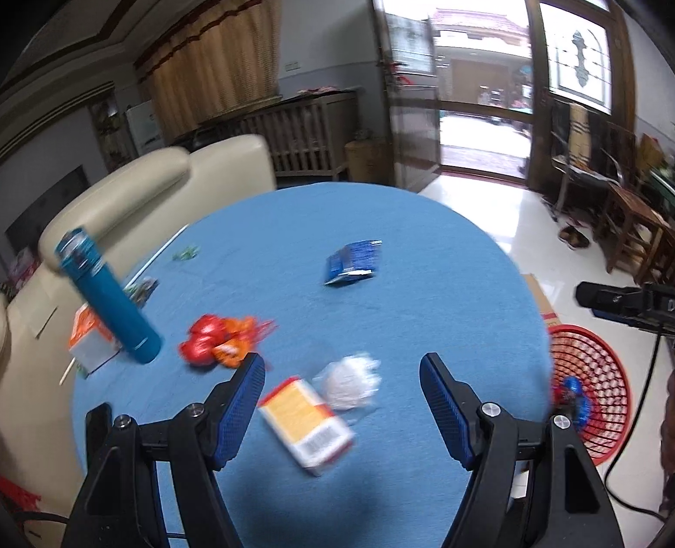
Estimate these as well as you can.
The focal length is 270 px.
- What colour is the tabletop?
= Blue
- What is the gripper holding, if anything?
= The gripper isn't holding anything.
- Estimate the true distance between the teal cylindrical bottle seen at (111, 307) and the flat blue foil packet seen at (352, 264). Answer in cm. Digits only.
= 35.7
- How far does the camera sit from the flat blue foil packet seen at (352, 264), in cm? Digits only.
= 39.4
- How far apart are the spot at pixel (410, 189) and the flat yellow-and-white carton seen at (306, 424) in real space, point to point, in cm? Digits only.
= 194.7
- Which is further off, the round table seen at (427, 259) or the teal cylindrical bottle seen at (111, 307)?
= round table
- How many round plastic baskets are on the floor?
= There is one round plastic basket on the floor.
